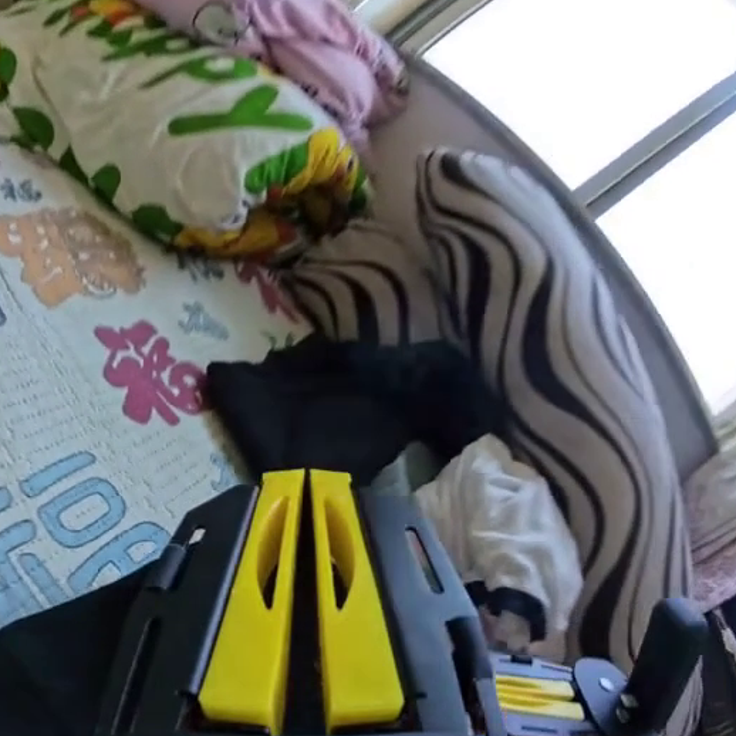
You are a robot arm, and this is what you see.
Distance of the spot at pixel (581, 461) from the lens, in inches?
About 18.4 inches from the camera.

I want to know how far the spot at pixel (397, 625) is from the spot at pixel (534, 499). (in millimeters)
About 382 millimeters, straight-line.

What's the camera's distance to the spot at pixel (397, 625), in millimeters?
Its depth is about 65 millimeters.

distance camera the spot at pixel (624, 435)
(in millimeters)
The camera is 477 millimeters from the spot at pixel (624, 435).

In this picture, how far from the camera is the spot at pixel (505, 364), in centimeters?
Somewhere near 55.4 centimeters.

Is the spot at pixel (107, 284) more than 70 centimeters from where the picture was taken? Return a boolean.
False

